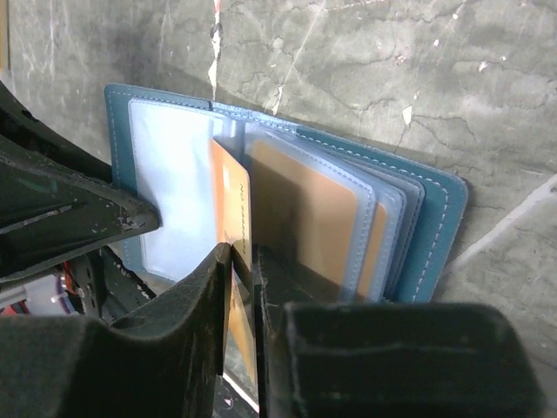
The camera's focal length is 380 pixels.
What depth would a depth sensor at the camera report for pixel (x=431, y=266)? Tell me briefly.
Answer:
10.9cm or so.
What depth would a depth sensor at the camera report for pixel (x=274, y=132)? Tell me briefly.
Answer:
13.2cm or so.
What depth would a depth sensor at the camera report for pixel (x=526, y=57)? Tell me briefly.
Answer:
8.5cm or so.
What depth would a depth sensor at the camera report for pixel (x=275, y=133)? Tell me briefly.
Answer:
13.2cm or so.
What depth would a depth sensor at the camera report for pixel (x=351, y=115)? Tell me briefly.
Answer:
11.8cm or so.
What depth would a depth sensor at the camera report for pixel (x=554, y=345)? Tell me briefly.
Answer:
9.8cm or so.
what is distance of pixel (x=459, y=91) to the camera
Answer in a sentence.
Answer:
I'd say 9.6cm.
